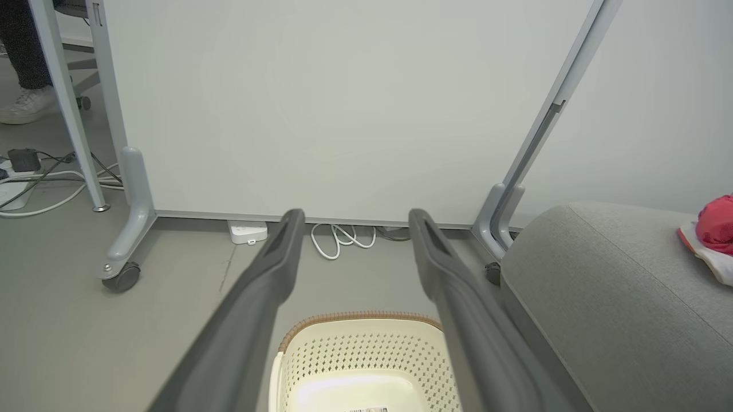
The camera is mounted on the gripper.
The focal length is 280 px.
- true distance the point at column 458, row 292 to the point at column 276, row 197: 71cm
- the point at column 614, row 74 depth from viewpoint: 70cm
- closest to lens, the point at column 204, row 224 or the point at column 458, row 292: the point at column 458, row 292
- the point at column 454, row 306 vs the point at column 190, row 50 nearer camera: the point at column 454, row 306
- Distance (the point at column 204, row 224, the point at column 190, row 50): 47cm
